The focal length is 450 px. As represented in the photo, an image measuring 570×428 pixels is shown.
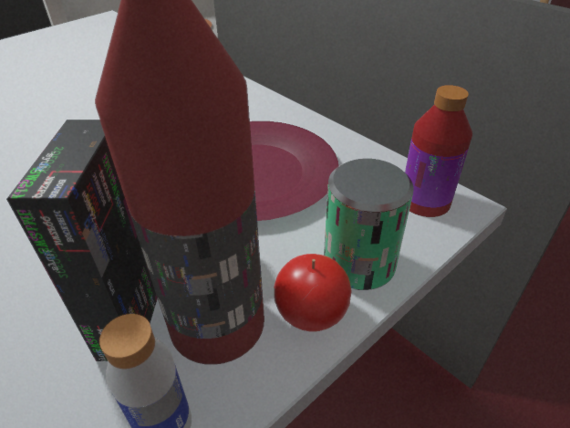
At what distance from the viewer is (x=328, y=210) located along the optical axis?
41.1 centimetres

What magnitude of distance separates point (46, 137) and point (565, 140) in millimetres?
811

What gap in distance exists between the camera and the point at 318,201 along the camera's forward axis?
548mm

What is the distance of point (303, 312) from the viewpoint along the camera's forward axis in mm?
375

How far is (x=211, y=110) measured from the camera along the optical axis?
240 mm

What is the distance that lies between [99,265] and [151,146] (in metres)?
0.116

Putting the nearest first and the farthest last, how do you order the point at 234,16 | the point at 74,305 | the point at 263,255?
1. the point at 74,305
2. the point at 263,255
3. the point at 234,16

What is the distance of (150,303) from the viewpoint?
419 mm

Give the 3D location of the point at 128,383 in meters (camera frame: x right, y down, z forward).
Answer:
(-0.096, 0.103, 0.276)

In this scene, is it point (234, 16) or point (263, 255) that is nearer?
point (263, 255)

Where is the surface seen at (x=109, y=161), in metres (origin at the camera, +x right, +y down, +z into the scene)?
(-0.127, -0.037, 0.326)

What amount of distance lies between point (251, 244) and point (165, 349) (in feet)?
0.299

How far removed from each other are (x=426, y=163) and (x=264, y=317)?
0.232m

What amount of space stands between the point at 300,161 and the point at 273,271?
19.0 centimetres

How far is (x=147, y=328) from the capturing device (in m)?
0.274

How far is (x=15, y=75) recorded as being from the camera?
0.822 meters

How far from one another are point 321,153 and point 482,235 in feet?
0.723

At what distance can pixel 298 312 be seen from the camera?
14.84 inches

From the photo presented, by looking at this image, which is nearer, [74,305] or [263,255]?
[74,305]

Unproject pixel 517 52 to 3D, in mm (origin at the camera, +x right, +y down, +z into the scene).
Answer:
(373, -259, 735)

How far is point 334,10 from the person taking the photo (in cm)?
96.9

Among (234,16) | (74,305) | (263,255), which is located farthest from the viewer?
(234,16)
